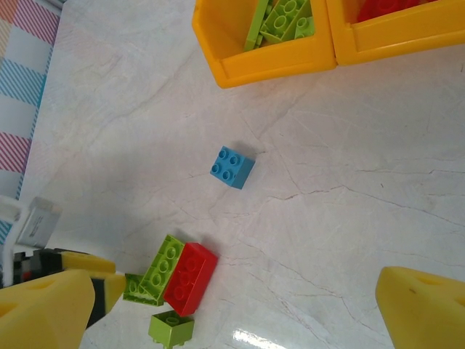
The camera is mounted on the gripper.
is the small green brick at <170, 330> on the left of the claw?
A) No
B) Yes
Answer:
B) Yes
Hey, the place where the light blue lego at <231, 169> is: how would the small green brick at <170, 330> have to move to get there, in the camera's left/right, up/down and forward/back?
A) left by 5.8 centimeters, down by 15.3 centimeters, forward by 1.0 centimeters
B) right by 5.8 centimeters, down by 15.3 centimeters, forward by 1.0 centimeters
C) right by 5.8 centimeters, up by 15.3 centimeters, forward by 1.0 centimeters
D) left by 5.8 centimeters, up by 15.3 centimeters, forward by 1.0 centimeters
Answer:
C) right by 5.8 centimeters, up by 15.3 centimeters, forward by 1.0 centimeters
